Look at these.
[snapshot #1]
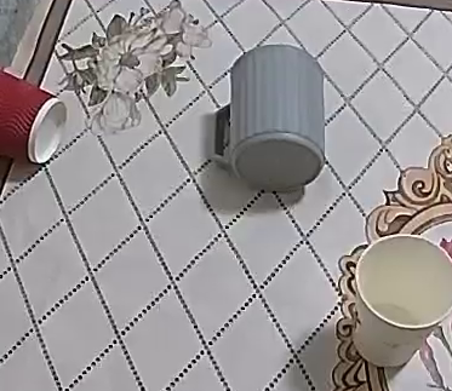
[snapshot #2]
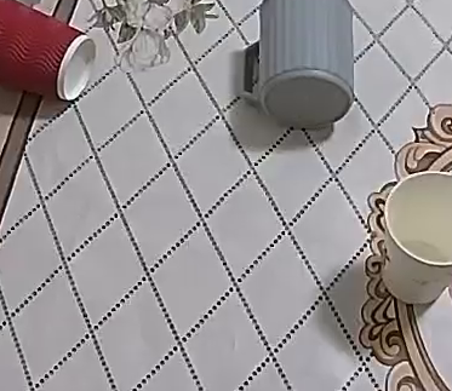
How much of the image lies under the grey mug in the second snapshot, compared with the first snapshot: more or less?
more
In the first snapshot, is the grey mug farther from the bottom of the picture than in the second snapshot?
no
